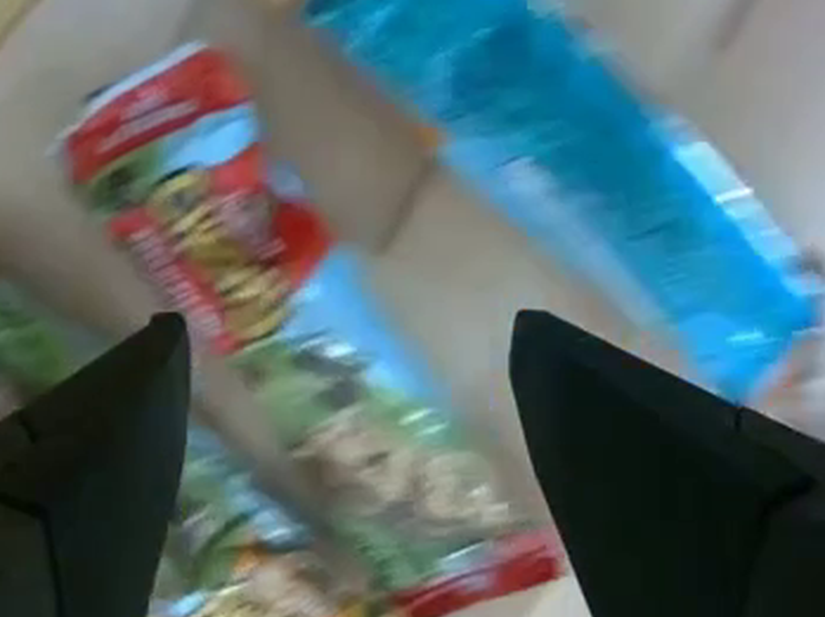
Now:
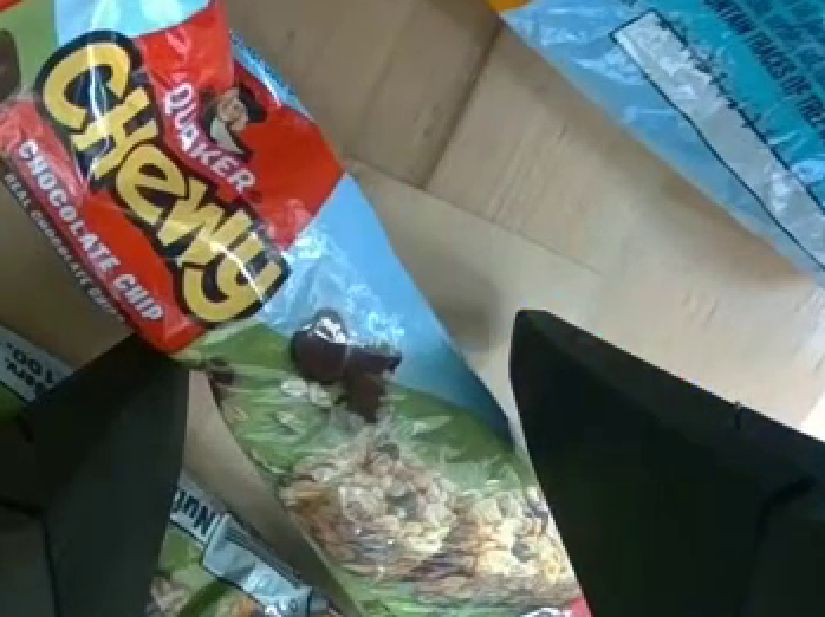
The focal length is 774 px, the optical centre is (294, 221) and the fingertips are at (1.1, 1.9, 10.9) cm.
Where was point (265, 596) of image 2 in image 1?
[269, 530]
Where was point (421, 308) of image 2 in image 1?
[389, 328]
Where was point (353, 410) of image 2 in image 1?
[340, 396]
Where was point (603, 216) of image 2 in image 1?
[504, 271]
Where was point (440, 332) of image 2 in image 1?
[397, 346]
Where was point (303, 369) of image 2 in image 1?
[308, 369]
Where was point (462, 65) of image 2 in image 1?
[409, 175]
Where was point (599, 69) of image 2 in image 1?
[494, 186]
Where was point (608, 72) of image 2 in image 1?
[500, 188]
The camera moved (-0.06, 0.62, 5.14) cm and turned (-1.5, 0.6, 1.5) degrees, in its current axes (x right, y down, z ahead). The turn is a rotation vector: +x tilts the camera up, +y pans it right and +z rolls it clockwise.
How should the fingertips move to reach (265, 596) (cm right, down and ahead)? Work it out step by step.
In image 1: (269, 530)
Lens distortion: small
Corrected for the turn = (269, 530) rotated by (1.5, -0.6, -1.5) degrees = (269, 507)
Shift in y = 507 − 596 = -89 px
Pixels from centre = 507 − 221 = 286 px
Depth = (focal length × move down − pixels from centre × move ahead) / shift = (774 × 0.62 − 286 × 5.14) / (-89) = (479.88 − 1470.04) / (-89) = -990.16 / (-89) = 11.1 cm
Right of the camera = (x − centre x) × depth / focal length = (265 − 294) × 11.1 / 774 = -0.4 cm
Down from the camera = (y − centre y) × depth / focal length = (596 − 221) × 11.1 / 774 = 5.4 cm
Offset = (right, down, depth) − fingertips = (-0.4, 5.4, 11.1) − (1.1, 1.9, 10.9) = (-1.5, 3.5, 0.2) cm
Is that point where the fingertips would close? no
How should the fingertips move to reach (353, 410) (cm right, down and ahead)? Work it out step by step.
In image 1: (340, 396)
Lens distortion: small
Corrected for the turn = (340, 396) rotated by (1.5, -0.6, -1.5) degrees = (336, 374)
Shift in y = 374 − 410 = -36 px
Pixels from centre = 374 − 221 = 153 px
Depth = (focal length × move down − pixels from centre × move ahead) / shift = (774 × 0.62 − 153 × 5.14) / (-36) = (479.88 − 786.42) / (-36) = -306.54 / (-36) = 8.5 cm
Right of the camera = (x − centre x) × depth / focal length = (353 − 294) × 8.5 / 774 = 0.6 cm
Down from the camera = (y − centre y) × depth / focal length = (410 − 221) × 8.5 / 774 = 2.1 cm
Offset = (right, down, depth) − fingertips = (0.6, 2.1, 8.5) − (1.1, 1.9, 10.9) = (-0.5, 0.2, -2.4) cm
Is that point where the fingertips would close? yes
